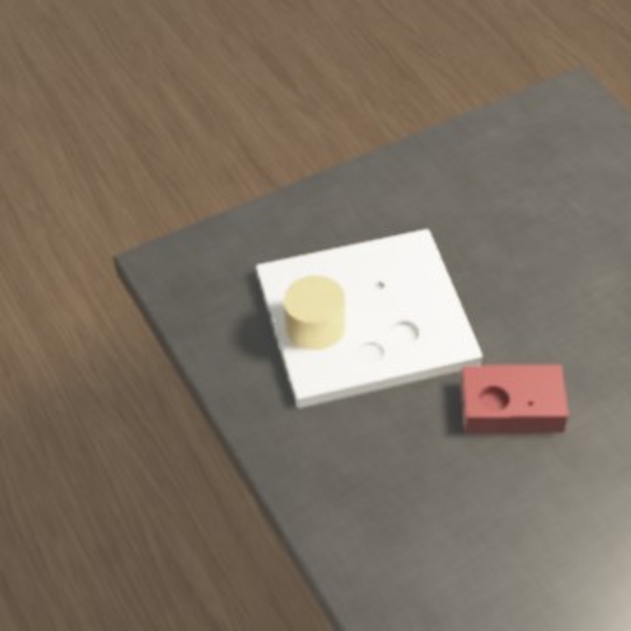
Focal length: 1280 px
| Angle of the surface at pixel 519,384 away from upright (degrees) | 90 |
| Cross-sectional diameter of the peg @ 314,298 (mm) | 55 |
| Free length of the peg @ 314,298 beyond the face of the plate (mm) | 40 |
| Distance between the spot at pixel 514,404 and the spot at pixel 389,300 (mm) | 162 |
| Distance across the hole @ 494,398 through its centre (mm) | 27 |
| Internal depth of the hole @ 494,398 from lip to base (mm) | 12 |
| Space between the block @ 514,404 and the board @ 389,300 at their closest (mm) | 14 |
